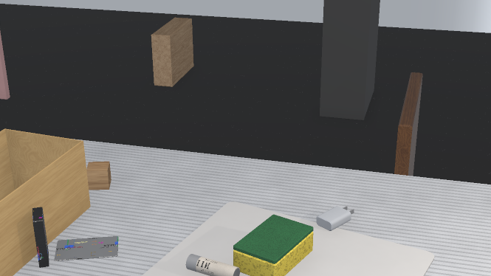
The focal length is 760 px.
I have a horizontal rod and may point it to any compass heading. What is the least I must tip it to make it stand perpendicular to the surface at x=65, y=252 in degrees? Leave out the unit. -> 90
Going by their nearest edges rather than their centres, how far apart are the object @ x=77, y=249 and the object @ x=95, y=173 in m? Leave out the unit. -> 0.149
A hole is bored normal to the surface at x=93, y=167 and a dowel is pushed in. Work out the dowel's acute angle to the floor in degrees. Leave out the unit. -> 88
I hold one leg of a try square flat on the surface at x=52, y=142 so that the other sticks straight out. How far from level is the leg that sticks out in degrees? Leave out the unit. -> 0
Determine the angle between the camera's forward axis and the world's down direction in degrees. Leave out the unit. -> 66
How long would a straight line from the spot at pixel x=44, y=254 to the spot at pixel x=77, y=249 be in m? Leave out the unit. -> 0.057
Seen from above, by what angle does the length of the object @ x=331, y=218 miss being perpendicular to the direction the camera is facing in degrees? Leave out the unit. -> 44
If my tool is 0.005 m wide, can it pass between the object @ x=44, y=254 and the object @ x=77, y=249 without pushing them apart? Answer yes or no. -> Yes.
